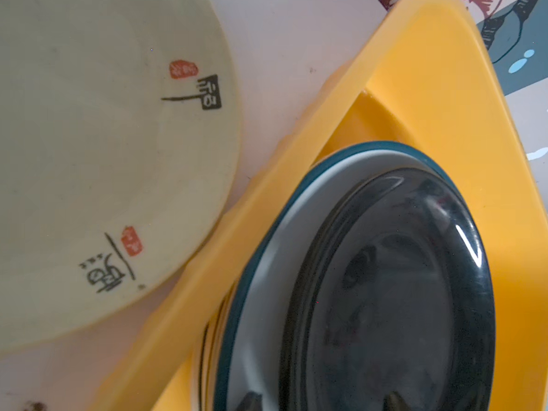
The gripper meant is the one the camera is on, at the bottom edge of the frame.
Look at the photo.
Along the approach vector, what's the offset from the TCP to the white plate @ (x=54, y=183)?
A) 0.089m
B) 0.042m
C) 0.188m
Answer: B
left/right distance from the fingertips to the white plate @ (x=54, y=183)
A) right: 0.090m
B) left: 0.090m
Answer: B
